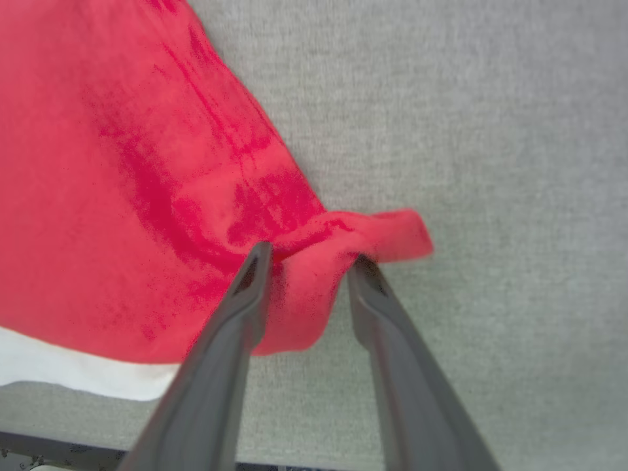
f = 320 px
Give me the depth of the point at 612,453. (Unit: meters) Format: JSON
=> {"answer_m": 0.122}
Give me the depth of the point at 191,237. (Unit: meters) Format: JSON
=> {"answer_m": 0.129}
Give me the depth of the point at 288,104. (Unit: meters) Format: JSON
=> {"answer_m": 0.128}
